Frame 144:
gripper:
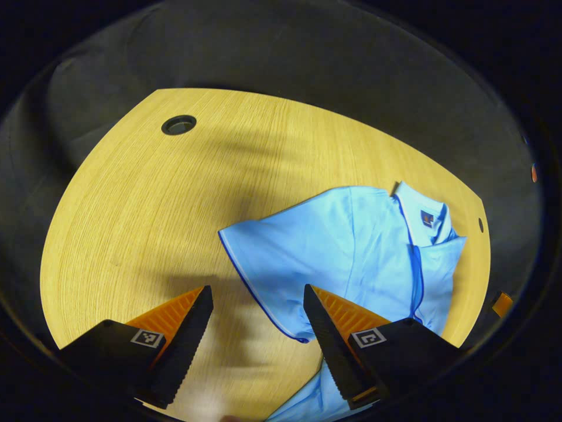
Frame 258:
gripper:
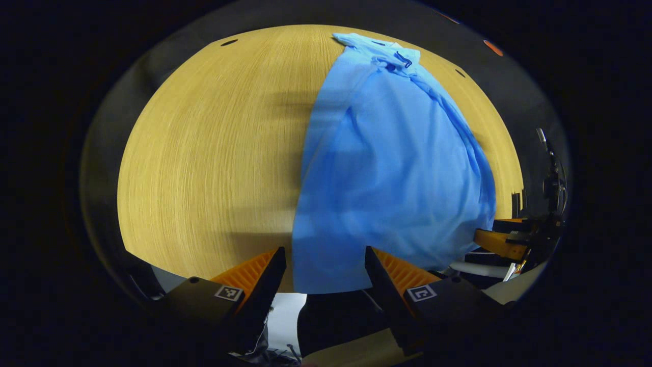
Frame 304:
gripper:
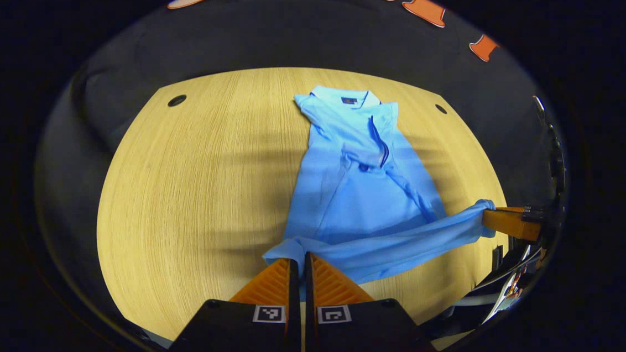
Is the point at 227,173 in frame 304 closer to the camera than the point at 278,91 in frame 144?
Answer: Yes
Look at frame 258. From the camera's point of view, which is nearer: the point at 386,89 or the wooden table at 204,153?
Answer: The wooden table at 204,153
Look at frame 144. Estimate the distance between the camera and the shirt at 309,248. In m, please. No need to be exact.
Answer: 0.19 m
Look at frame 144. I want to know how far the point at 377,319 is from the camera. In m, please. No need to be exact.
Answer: 0.09 m
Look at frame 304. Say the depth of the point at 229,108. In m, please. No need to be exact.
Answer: 0.32 m
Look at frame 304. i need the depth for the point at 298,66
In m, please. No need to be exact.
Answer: 0.46 m
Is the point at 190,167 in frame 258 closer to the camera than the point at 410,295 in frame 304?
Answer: Yes
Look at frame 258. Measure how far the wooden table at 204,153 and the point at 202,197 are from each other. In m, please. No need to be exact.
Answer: 0.06 m
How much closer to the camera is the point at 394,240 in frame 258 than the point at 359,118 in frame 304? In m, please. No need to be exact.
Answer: 0.17 m
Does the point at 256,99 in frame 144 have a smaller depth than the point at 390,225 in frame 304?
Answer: No
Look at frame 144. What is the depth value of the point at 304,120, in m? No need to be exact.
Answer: 0.29 m
